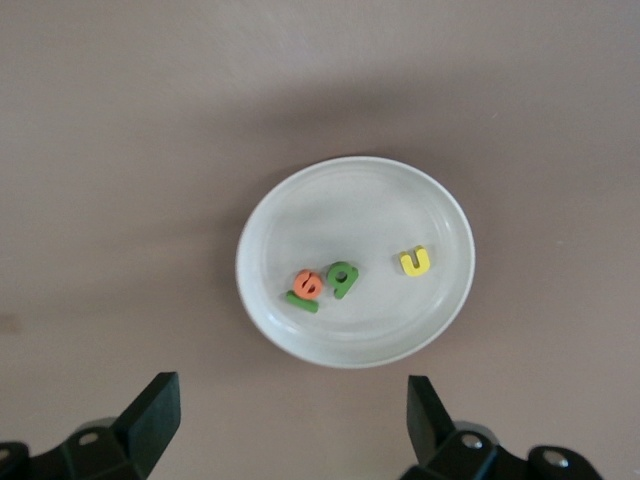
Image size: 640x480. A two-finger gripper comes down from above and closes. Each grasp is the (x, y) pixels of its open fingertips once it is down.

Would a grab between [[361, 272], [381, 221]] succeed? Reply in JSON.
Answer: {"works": false, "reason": "finger_hits_object"}

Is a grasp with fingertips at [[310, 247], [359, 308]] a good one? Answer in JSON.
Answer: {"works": true}

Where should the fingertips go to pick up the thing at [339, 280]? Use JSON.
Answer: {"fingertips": [[321, 250], [360, 298]]}

